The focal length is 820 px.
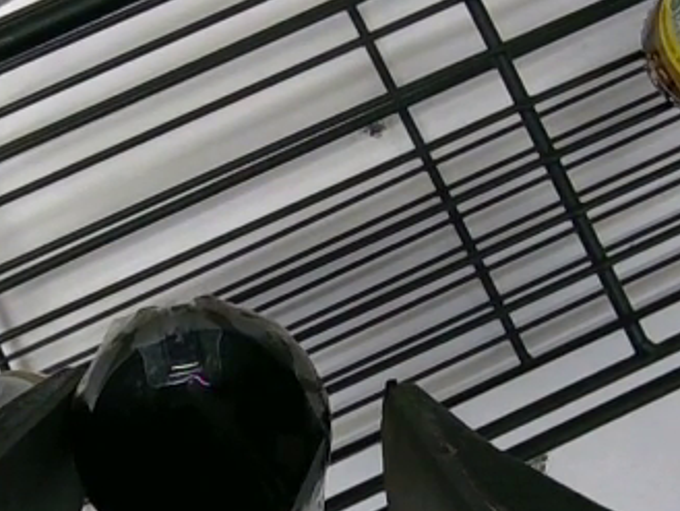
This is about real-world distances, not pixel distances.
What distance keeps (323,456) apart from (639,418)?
28.8cm

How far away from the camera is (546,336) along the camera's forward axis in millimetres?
379

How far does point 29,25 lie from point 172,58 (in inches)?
10.47

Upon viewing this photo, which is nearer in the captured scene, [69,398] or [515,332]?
[69,398]

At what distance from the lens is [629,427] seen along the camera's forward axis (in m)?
0.378

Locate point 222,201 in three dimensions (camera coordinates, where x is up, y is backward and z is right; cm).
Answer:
(2.5, -37.9, -5.5)

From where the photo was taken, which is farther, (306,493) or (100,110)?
(100,110)

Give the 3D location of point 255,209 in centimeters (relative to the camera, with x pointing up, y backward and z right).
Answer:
(2.1, -37.9, -4.0)

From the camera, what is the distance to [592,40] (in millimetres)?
402

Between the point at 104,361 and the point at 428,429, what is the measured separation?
1.97 inches

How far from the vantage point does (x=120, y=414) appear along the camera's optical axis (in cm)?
11.9

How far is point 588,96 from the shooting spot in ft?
1.302

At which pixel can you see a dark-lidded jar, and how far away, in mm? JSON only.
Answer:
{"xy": [201, 429], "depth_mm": 118}

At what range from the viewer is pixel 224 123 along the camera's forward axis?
38.6 centimetres

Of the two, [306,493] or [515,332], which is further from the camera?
[515,332]

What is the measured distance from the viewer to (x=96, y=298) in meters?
0.367

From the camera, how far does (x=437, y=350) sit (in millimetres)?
374

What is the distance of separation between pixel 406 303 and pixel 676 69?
0.560ft
